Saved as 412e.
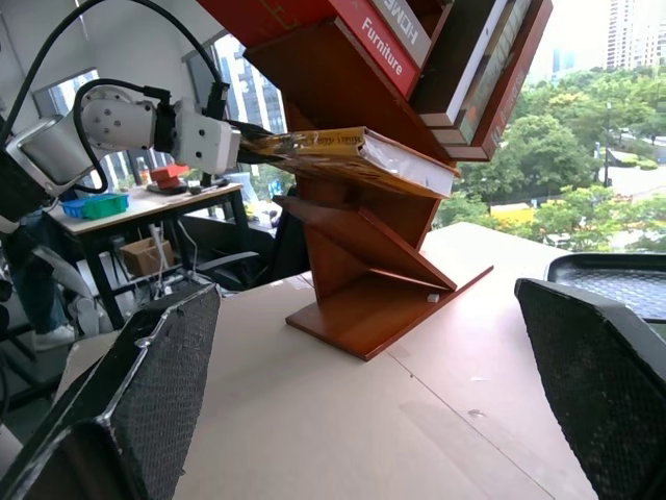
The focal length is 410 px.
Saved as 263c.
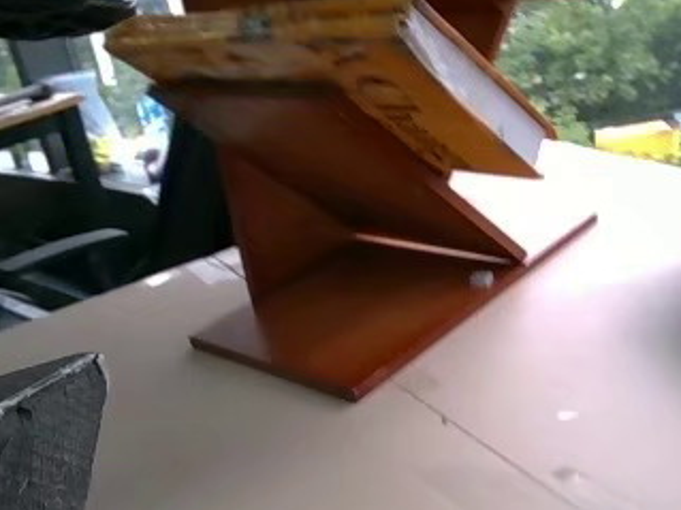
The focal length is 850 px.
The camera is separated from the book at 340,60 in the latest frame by 16.3 inches.
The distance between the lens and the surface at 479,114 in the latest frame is 16.9 inches.
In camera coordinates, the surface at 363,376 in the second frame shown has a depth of 19.2 inches.
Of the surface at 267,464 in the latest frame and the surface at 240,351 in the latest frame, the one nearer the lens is the surface at 267,464 in the latest frame.
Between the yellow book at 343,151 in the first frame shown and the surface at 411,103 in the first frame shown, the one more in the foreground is the yellow book at 343,151 in the first frame shown.
